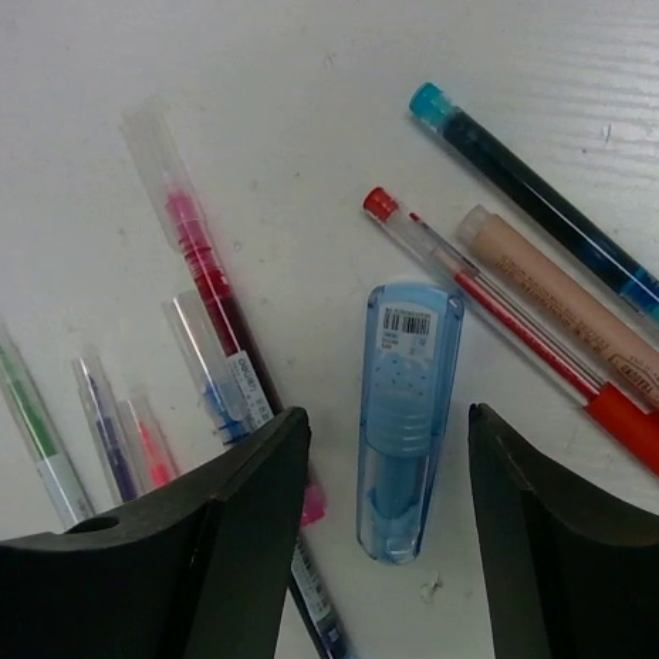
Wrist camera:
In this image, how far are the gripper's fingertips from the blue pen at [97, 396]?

11.6 cm.

